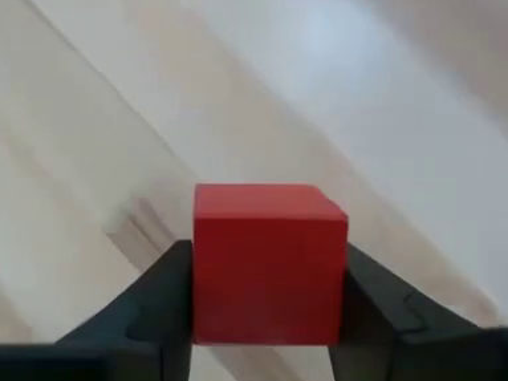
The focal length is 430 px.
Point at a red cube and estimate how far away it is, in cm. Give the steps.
Location: (271, 228)
Edge pixels: (192, 264), (345, 264)
Span in pixels = 345 - 192 = 153 px
Actual span ≈ 3.0 cm
Depth = focal length × actual span / span in pixels = 430 × 3.0 / 153 = 8.4 cm
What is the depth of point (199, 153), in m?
0.168
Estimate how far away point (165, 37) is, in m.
0.169
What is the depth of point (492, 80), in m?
0.148
